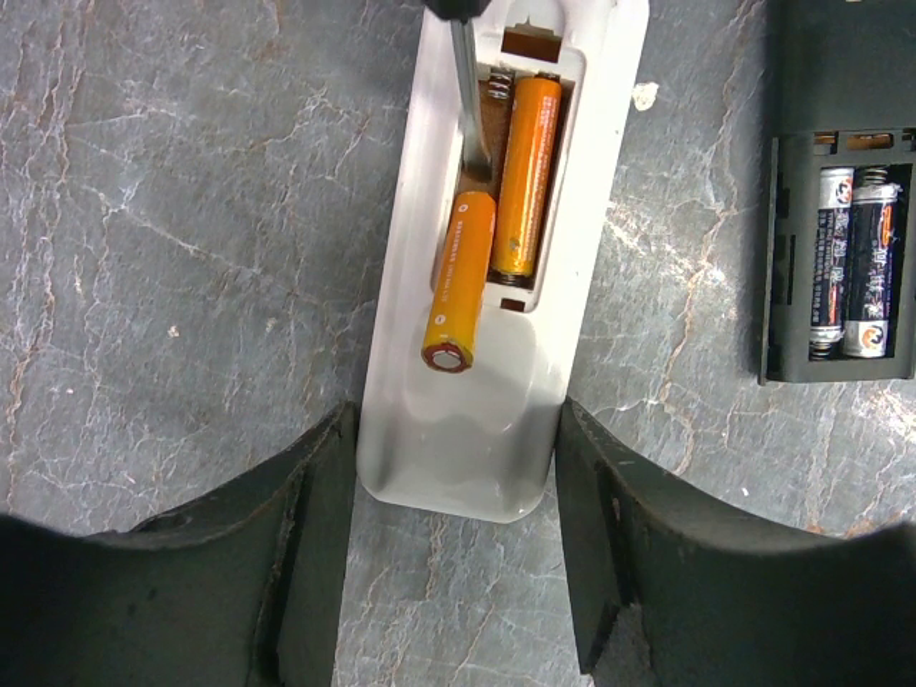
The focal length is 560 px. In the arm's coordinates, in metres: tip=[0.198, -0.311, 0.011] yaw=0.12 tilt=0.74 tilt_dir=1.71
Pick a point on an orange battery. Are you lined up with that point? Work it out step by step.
Orange battery: pixel (450, 337)
Where the gripper would land if lowered straight down: (457, 418)
Gap right in the picture ≈ -0.001 m
Gap up in the picture ≈ 0.026 m
Picture right, in the arm's axes = (cos(yaw), sin(yaw)) = (cos(0.12), sin(0.12)) = (0.993, 0.120)
Picture up, in the arm's axes = (-sin(yaw), cos(yaw)) = (-0.120, 0.993)
Move = gap right × picture right + gap up × picture up = -0.001 × (0.993, 0.120) + 0.026 × (-0.120, 0.993) = (-0.004, 0.026) m
New position = tip + move = (0.198, -0.311) + (-0.004, 0.026) = (0.194, -0.285) m
Distance to move = √((-0.004)² + 0.026²) = 0.026 m
Lined up (within 0.02 m)? 0.026 ≥ 0.02, so no
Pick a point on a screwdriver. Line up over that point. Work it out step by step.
Screwdriver: pixel (475, 163)
Where the gripper would land if lowered straight down: (457, 418)
Gap right in the picture ≈ 0.005 m
Gap up in the picture ≈ 0.063 m
Picture right, in the arm's axes = (cos(yaw), sin(yaw)) = (cos(0.12), sin(0.12)) = (0.993, 0.120)
Picture up, in the arm's axes = (-sin(yaw), cos(yaw)) = (-0.120, 0.993)
Move = gap right × picture right + gap up × picture up = 0.005 × (0.993, 0.120) + 0.063 × (-0.120, 0.993) = (-0.003, 0.063) m
New position = tip + move = (0.198, -0.311) + (-0.003, 0.063) = (0.195, -0.248) m
Distance to move = √((-0.003)² + 0.063²) = 0.063 m
Lined up before the move (within 0.02 m)? 0.063 ≥ 0.02, so no
